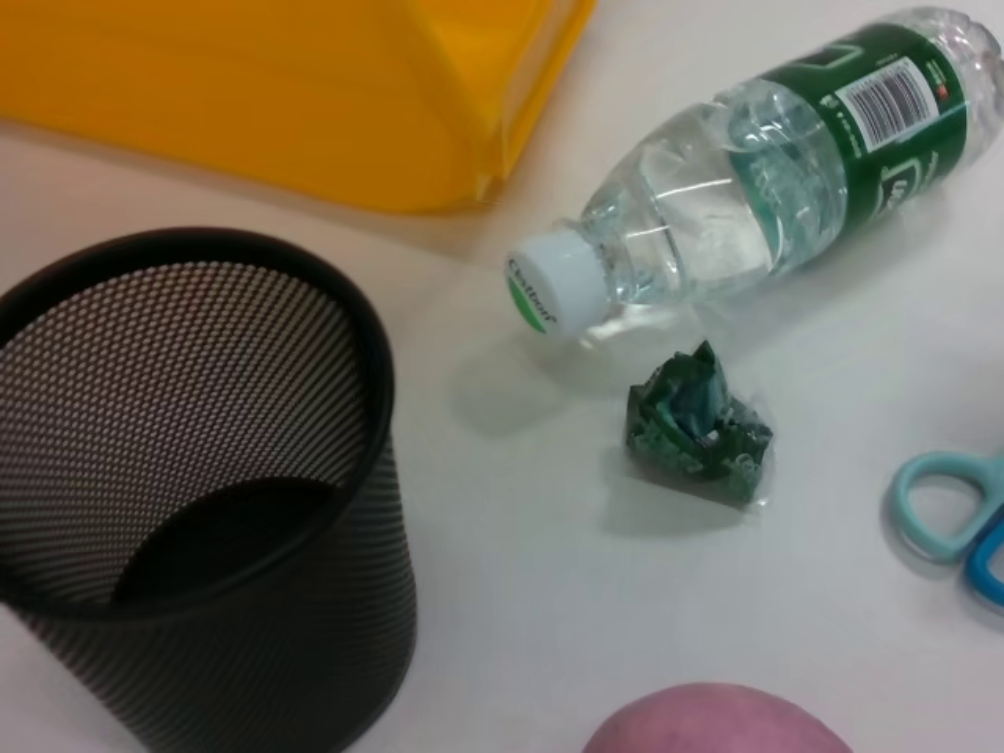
Before I do anything, I need to know how wide the green plastic scrap at <687, 427> is. Report lengths in centimeters. Number only.
Answer:
2.9
I'm curious how long the green plastic scrap at <687, 427> is. Report lengths in centimeters. Number only.
Answer:
4.4
